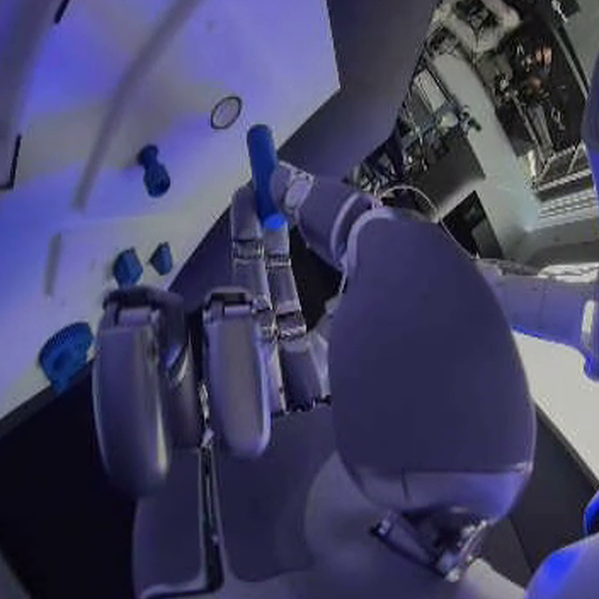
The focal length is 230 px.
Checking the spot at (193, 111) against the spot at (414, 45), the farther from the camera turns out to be the spot at (414, 45).
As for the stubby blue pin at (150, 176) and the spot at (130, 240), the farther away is the spot at (130, 240).
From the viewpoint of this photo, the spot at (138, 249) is 15.9 cm away.
